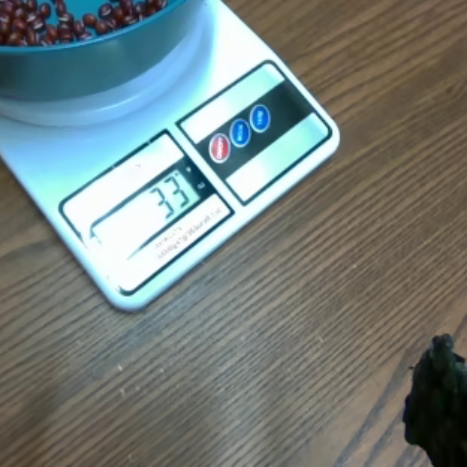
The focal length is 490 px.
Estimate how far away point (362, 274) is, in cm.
25.1
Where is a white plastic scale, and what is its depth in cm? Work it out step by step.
Location: (150, 162)
Edge pixels: (32, 197), (250, 31)
Apparent size = sqrt((250 - 32)^2 + (197 - 31)^2) = 274 px
Actual size: about 14.9 cm
Distance from the camera = focal length * actual size / apparent size = 490 * 14.9 / 274 = 26.6 cm
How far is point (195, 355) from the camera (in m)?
0.231
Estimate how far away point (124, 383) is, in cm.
22.5
